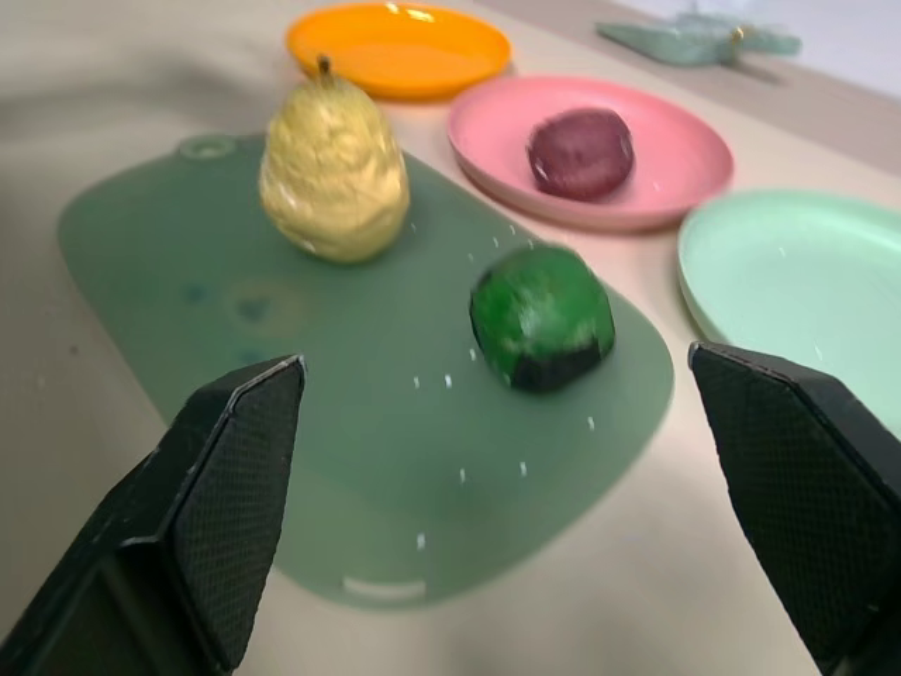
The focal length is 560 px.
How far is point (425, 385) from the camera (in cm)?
23.6
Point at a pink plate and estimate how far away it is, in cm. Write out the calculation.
Location: (683, 161)
Edge pixels: (448, 123), (728, 183)
Apparent span = √((728 - 448)² + (183 - 123)²) = 286 px
Actual span ≈ 19.3 cm
Depth = focal length × actual span / apparent span = 560 × 19.3 / 286 = 37.8 cm
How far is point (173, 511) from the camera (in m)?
0.058
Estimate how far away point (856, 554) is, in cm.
6.2
